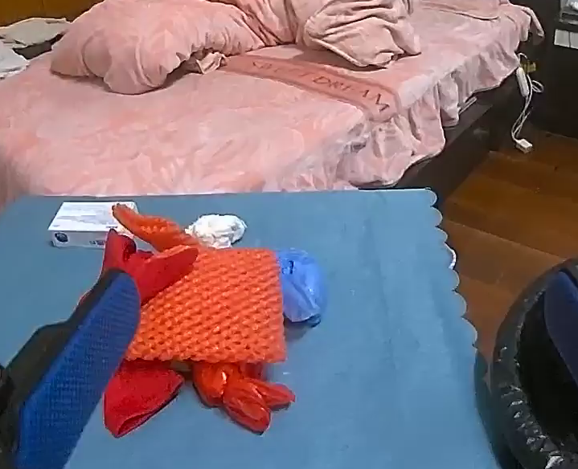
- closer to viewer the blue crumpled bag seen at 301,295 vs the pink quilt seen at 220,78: blue crumpled bag
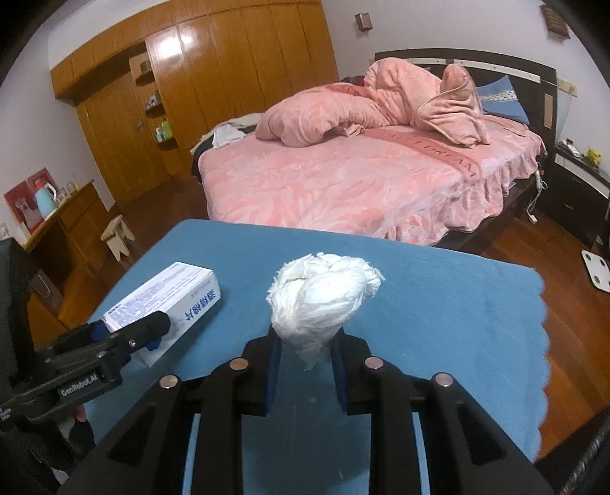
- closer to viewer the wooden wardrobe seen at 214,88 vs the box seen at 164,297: box
